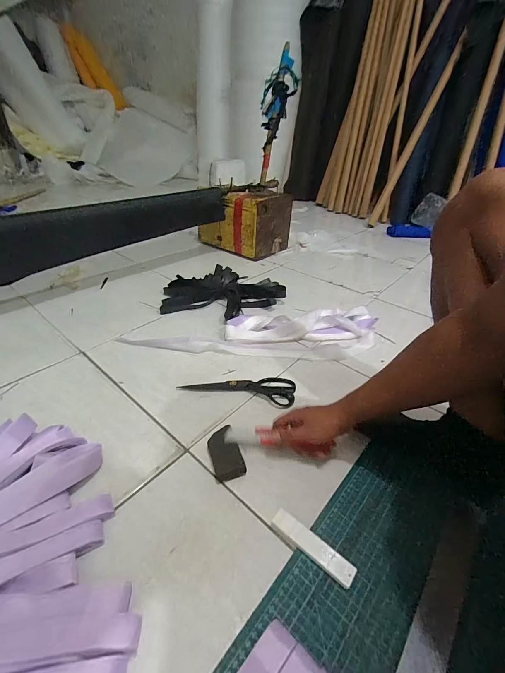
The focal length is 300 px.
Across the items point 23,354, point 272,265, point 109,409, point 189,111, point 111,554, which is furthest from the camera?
point 189,111

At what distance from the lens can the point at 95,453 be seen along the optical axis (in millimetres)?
484

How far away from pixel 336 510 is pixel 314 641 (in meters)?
0.15

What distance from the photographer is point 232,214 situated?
3.899ft

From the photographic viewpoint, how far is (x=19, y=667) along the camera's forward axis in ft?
0.96

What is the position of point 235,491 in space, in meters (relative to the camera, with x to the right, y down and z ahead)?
(-0.026, 0.237, 0.467)

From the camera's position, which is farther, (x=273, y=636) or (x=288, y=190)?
(x=288, y=190)

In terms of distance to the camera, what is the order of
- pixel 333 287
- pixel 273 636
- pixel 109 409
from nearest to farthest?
1. pixel 273 636
2. pixel 109 409
3. pixel 333 287

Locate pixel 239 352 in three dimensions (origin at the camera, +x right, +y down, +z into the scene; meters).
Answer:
(-0.032, 0.039, 0.744)

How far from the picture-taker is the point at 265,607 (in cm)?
35.4

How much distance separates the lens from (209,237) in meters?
1.29

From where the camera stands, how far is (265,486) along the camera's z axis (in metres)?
0.47

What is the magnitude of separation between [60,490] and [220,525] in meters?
0.24

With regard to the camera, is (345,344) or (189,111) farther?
(189,111)

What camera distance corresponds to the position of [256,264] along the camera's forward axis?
1199 mm

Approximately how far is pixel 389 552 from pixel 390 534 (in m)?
0.02

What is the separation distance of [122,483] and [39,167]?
8.714ft

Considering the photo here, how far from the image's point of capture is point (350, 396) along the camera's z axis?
47.5 centimetres

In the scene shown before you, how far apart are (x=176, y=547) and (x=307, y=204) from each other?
2.23 metres

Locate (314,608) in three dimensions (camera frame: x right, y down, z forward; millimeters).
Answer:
(72, 316, 353)

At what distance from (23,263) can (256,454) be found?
88.7 centimetres

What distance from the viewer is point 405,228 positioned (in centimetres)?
162.2

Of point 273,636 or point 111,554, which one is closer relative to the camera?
point 273,636
